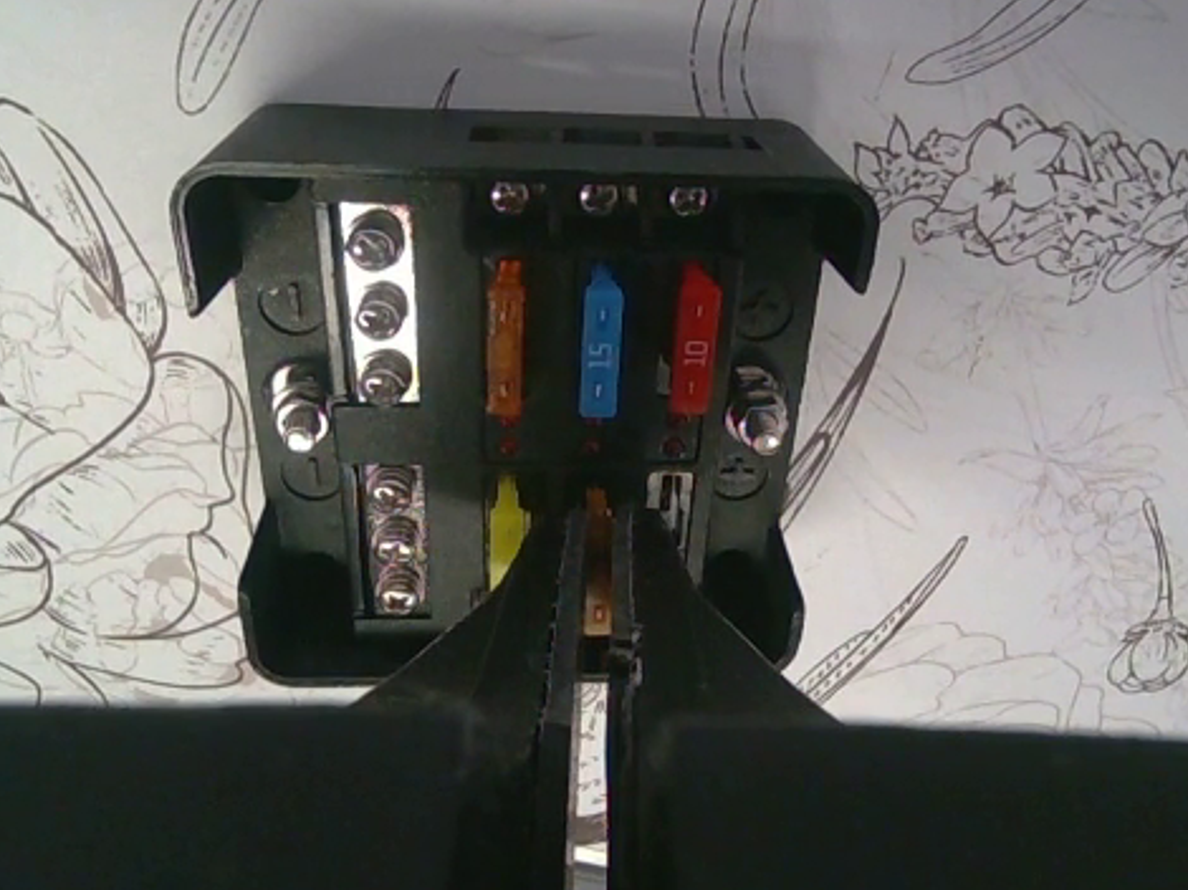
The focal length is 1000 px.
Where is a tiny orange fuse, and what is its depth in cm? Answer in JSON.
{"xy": [509, 299], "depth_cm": 13.3}
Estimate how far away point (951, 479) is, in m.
0.189
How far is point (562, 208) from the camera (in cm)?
13.5
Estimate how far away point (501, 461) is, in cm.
15.0
